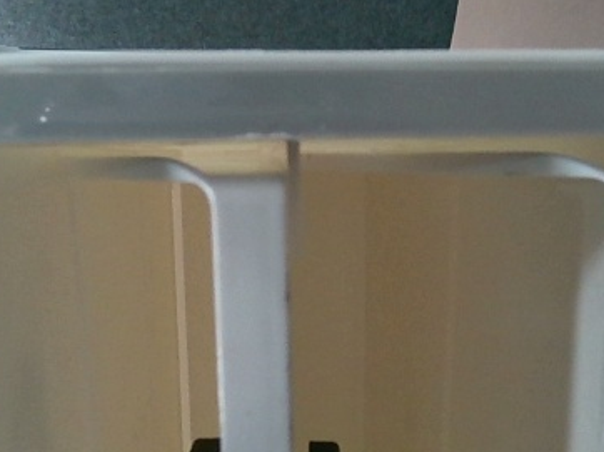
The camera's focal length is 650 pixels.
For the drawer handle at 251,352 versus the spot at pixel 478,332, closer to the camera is the drawer handle at 251,352.
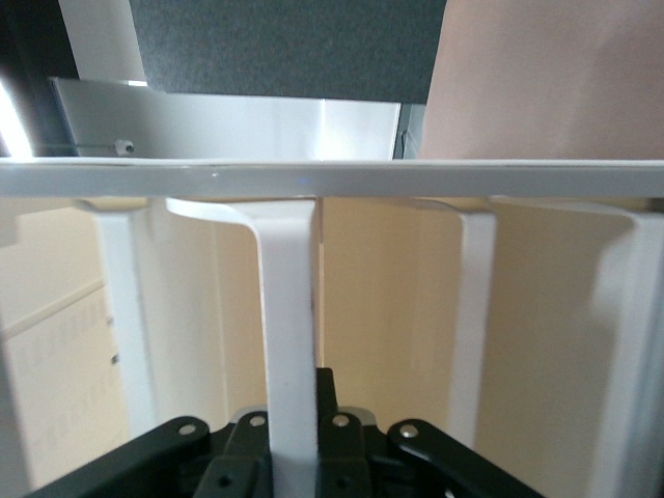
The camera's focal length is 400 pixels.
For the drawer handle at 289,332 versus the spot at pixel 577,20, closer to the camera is the drawer handle at 289,332.
